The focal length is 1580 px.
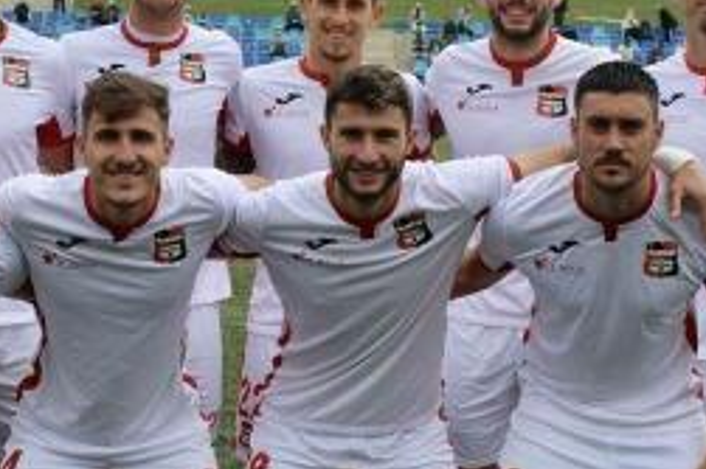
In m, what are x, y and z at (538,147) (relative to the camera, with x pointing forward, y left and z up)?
(5.25, -0.60, 0.28)

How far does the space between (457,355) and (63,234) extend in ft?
4.67

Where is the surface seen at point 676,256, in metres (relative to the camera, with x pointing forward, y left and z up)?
(4.32, -0.86, -0.06)

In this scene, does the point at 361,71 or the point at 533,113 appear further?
the point at 533,113

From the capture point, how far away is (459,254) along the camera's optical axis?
15.0 feet

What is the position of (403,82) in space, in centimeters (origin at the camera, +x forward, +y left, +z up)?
(464, -14, 44)

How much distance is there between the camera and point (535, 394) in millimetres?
4600

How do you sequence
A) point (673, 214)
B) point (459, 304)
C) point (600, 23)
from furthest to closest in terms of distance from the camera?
point (600, 23) > point (459, 304) > point (673, 214)

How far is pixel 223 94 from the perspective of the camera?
5.53m

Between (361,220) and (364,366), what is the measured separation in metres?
0.45

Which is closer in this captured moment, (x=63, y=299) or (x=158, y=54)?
(x=63, y=299)

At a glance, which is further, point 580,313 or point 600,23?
point 600,23

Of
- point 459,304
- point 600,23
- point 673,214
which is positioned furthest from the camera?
point 600,23

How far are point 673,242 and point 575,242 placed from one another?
0.84 feet

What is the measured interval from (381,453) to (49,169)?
161cm

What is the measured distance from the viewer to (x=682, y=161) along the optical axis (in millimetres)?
4264

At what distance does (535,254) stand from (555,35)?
3.84 feet

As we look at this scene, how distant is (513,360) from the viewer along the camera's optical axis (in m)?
5.09

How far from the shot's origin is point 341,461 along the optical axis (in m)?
4.56

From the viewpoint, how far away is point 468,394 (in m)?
5.11

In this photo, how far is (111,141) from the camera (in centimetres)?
434

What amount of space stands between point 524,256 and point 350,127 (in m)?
0.61

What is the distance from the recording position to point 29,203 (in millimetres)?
4435
